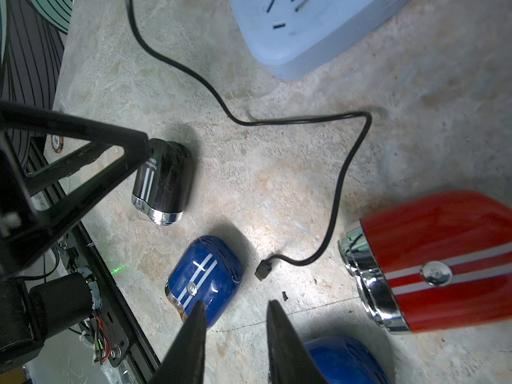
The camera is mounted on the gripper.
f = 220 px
<question>which side of the image does the blue shaver located at [205, 279] need to move toward to line up with the gripper?</question>
<answer>Right.</answer>
<question>The red shaver located at [451, 263] is fixed in place; which horizontal direction should the blue shaver located at [205, 279] be shifted to reach it?</question>
<answer>Right.</answer>
<question>To get the red shaver located at [451, 263] over to the blue shaver located at [205, 279], would it have to move closer to the camera or farther from the camera?</question>
<answer>Farther.</answer>
<question>For the gripper to avoid the red shaver located at [451, 263], is the correct image-space direction down or up?</question>
<answer>Down.</answer>
